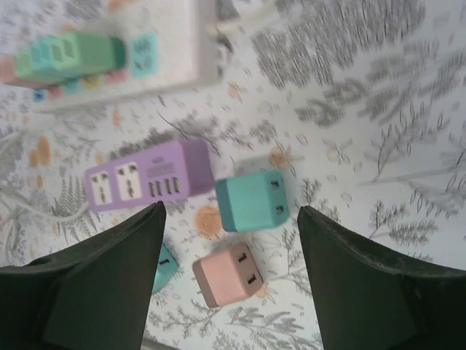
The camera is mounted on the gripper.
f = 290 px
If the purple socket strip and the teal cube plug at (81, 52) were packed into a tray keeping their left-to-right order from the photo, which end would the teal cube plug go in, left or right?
Left.

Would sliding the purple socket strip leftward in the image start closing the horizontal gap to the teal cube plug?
Yes.

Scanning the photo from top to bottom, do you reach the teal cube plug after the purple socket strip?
No.

